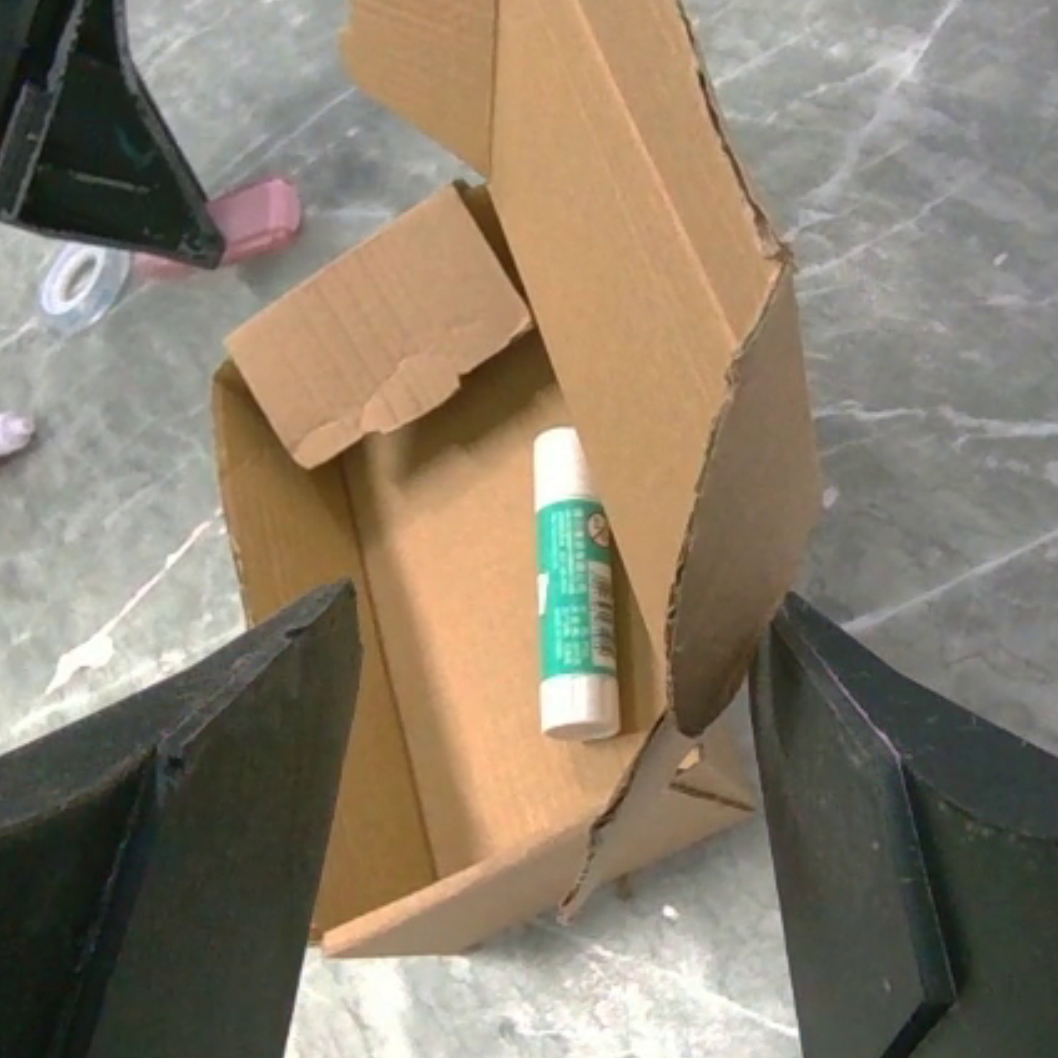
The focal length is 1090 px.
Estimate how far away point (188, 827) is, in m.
0.09
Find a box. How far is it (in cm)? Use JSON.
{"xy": [572, 295], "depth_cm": 24.9}
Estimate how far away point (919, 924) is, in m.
0.07
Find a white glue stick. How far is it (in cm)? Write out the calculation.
Position in the image: (580, 664)
Edge pixels: (566, 427), (581, 738)
Apparent span = sqrt((581 - 566)^2 + (738 - 427)^2) = 311 px
Real span ≈ 8.3 cm
Depth = focal length * real span / apparent span = 1090 * 8.3 / 311 = 29.1 cm
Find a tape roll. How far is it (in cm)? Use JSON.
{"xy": [88, 273], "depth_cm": 48.6}
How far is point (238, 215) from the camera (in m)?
0.43
